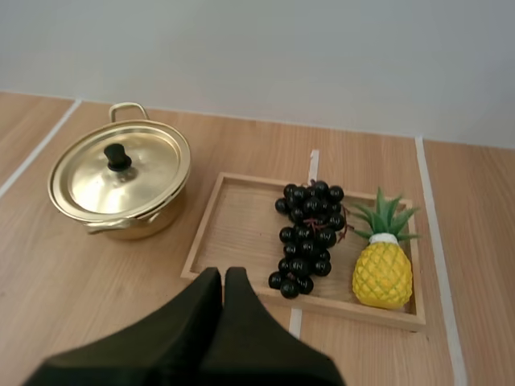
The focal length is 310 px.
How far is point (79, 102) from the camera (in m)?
0.587
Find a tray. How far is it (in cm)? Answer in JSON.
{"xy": [234, 233], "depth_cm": 40.0}
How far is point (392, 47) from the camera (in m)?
0.403
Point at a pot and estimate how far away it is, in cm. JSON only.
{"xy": [121, 181], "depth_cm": 36.7}
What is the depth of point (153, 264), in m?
0.385
